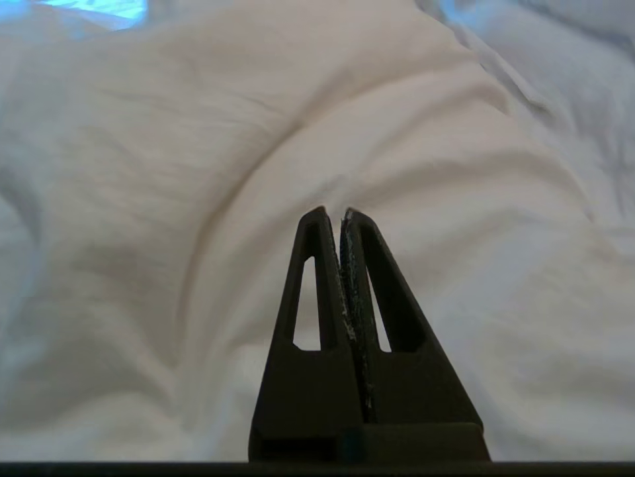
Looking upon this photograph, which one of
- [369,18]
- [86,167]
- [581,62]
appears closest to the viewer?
[86,167]

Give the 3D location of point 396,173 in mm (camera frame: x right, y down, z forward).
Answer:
(45, -37, 245)

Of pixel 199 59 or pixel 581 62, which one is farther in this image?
pixel 581 62

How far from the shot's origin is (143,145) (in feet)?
0.679

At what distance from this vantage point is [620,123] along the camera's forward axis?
431 millimetres

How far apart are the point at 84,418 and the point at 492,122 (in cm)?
30.0

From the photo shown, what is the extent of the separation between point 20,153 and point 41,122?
0.017m

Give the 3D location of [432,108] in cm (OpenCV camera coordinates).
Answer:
(7.4, -8.4, 27.8)

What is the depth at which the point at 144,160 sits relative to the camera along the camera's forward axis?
0.206 metres

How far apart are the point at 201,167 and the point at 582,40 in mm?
573

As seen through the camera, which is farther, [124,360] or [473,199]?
[473,199]

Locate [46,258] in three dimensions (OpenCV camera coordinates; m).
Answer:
(-0.127, 0.009, 0.197)

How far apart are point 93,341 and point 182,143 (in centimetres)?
10.4

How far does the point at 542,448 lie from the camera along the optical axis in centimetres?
18.0

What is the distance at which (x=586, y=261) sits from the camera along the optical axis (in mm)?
228

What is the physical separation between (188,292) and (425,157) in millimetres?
156

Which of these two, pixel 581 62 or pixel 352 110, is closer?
pixel 352 110

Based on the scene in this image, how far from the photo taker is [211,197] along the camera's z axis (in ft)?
0.712

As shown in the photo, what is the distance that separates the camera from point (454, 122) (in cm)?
28.3

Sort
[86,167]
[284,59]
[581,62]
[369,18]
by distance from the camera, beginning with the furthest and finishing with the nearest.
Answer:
1. [581,62]
2. [369,18]
3. [284,59]
4. [86,167]

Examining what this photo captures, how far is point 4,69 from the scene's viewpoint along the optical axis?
43.9cm

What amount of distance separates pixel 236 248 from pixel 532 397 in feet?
0.509

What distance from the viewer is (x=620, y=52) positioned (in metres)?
0.499
